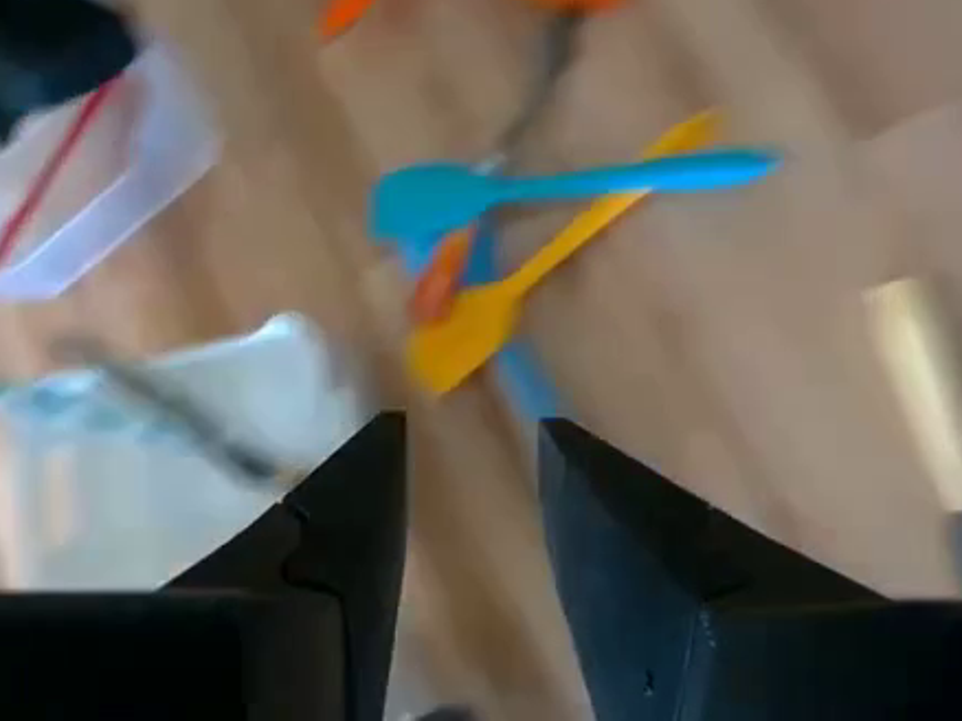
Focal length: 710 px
- How much left-right adjustment before the fingers are lined up with the blue spatula at x=558, y=185?
- 63 mm to the right.
- Along the approach direction, how far must the gripper still advance to reach the blue spatula at x=558, y=185?
- 285 mm.
